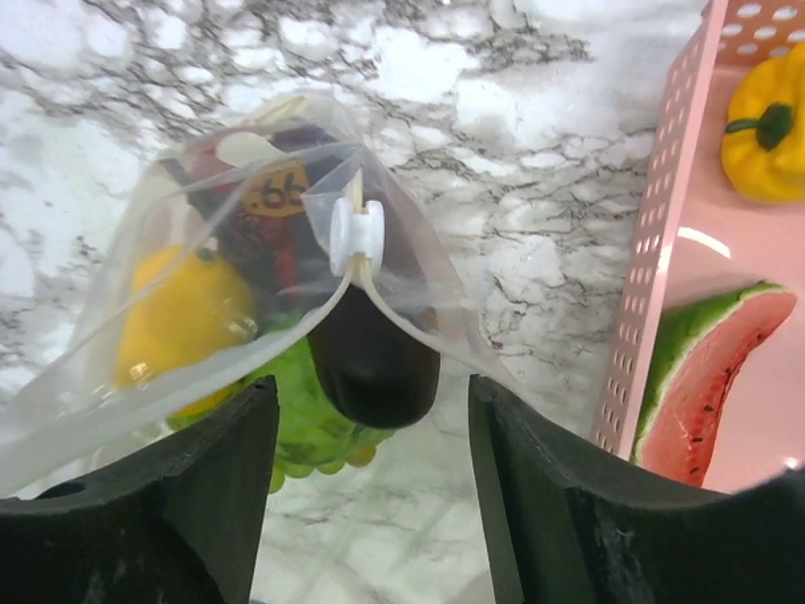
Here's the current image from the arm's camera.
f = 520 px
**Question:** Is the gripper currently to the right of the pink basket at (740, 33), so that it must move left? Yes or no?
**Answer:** no

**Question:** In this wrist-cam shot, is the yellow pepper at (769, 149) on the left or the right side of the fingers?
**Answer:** right

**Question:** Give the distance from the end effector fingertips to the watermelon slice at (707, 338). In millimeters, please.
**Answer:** 195 mm

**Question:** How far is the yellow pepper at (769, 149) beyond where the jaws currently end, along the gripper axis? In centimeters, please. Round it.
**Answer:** 13 cm

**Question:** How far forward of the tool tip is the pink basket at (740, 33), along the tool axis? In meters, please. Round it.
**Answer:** 0.18 m

